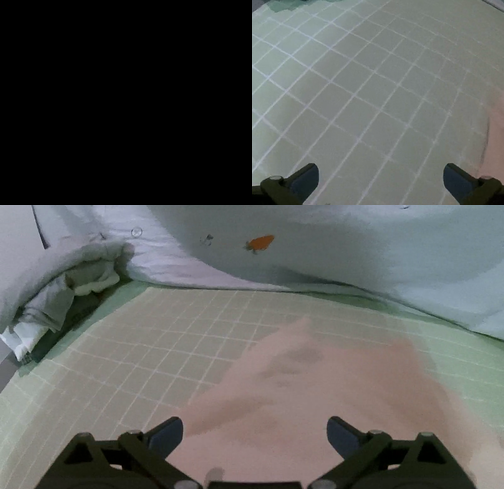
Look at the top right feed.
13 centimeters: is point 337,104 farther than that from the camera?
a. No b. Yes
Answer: b.
